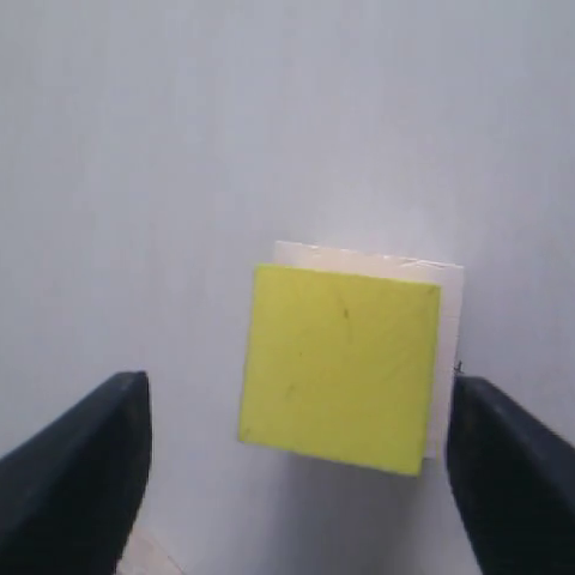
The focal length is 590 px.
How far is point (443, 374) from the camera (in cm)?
23.7
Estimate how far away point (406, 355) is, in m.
0.18
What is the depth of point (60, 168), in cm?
36.6
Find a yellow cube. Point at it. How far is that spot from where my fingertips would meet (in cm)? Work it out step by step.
Where the fingertips would meet: pixel (307, 418), depth: about 12.0 cm
Yellow cube: pixel (340, 356), depth: about 18.7 cm
Forward = object depth - fingertip depth = 18.7 - 12.0 = 6.7 cm
Right of the fingertips: about 1.1 cm
Down from the fingertips: about -0.2 cm
Distance = sqrt(forward^2 + right^2 + down^2) = sqrt(6.7^2 + 1.1^2 + (-0.2)^2) = 6.8 cm
